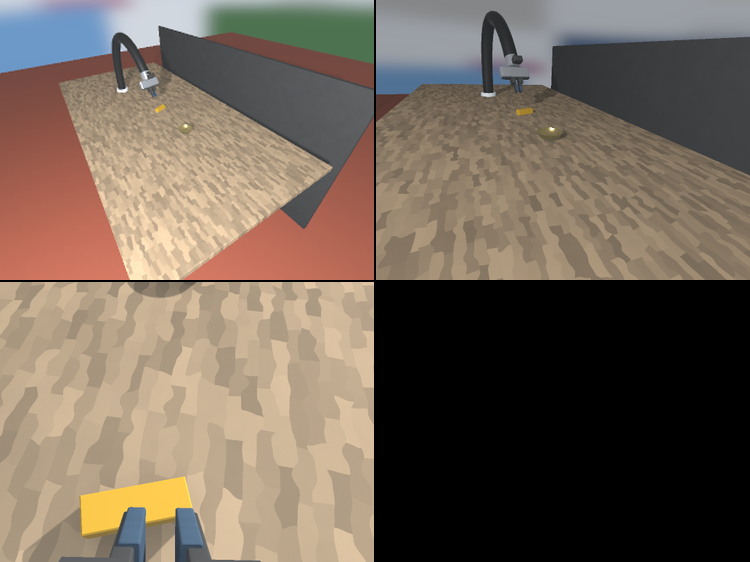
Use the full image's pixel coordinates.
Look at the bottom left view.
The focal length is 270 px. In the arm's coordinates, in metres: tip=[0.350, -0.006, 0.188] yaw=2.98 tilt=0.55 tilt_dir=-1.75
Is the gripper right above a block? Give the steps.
Block: at (114, 502)
Where the gripper would land: (158, 549)
Error right in the picture ≈ -0.031 m
Error up in the picture ≈ 0.026 m
Picture right, in the arm's axes = (cos(yaw), sin(yaw)) = (cos(2.98), sin(2.98)) = (-0.987, 0.161)
Picture up, in the arm's axes = (-sin(yaw), cos(yaw)) = (-0.161, -0.987)
Move = error right × picture right + error up × picture up = -0.031 × (-0.987, 0.161) + 0.026 × (-0.161, -0.987) = (0.026, -0.031) m
New position = tip + move = (0.350, -0.006) + (0.026, -0.031) = (0.376, -0.037) m
Distance to move = √(0.026² + (-0.031)²) = 0.040 m
Lined up (within 0.02 m)? 0.040 ≥ 0.02, so no
